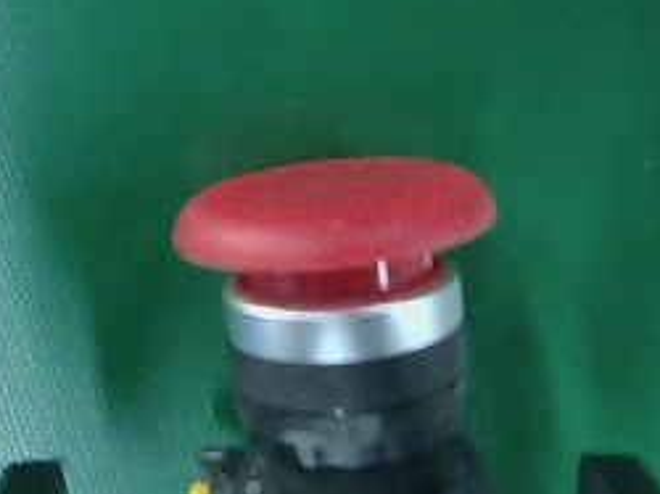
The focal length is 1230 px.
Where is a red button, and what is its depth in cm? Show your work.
Position in the image: (331, 231)
Endpoints: (175, 231), (484, 231)
Span in pixels = 484 - 175 = 309 px
Real span ≈ 3.9 cm
Depth = focal length · real span / span in pixels = 1230 · 3.9 / 309 = 15.5 cm
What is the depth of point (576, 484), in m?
0.169
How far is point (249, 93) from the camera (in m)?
0.166
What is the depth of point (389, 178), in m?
0.156
